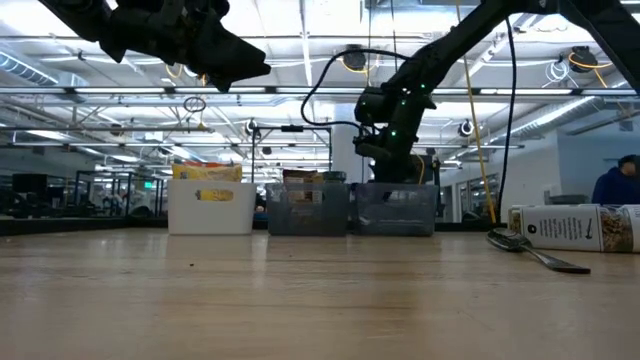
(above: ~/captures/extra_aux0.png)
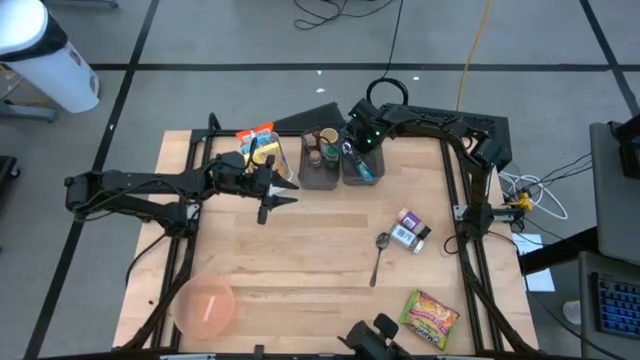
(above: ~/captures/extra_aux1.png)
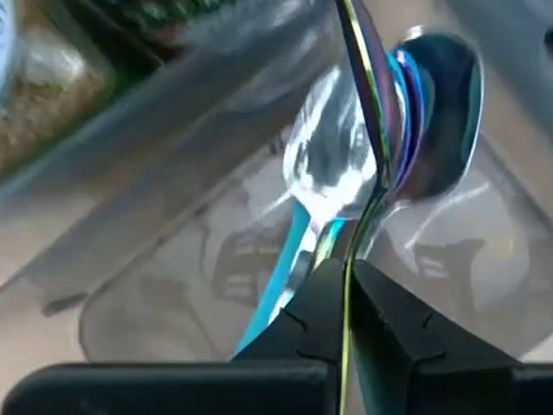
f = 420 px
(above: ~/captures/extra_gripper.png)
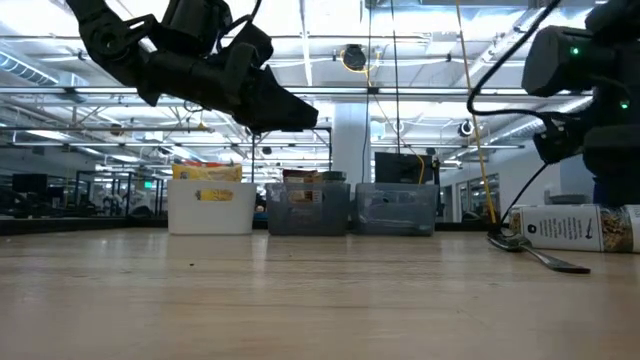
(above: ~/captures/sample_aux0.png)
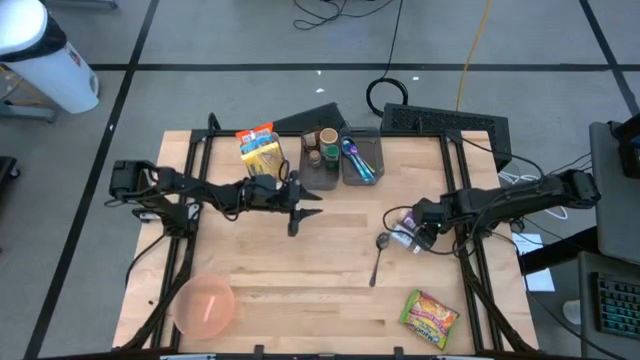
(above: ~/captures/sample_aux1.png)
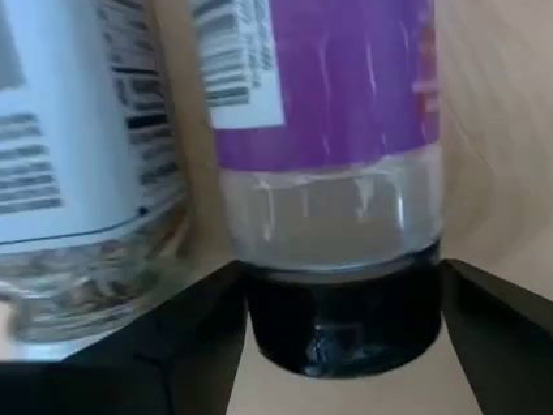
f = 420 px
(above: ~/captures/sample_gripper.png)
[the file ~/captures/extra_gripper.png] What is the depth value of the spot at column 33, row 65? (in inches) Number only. 3.0
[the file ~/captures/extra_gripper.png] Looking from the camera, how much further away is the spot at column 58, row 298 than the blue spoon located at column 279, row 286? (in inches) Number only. 1.4
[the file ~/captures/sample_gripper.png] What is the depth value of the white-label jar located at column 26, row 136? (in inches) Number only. 3.0
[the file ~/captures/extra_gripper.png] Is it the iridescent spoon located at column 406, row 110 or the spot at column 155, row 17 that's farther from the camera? iridescent spoon located at column 406, row 110
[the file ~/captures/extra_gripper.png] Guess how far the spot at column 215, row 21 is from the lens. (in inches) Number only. 3.7
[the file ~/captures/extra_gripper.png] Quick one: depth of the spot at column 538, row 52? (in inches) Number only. 5.8
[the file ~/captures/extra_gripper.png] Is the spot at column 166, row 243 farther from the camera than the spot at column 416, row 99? Yes
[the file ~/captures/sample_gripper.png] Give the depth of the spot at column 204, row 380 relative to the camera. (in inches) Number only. 2.9
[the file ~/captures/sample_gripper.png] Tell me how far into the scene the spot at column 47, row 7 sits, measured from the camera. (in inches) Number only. 2.8
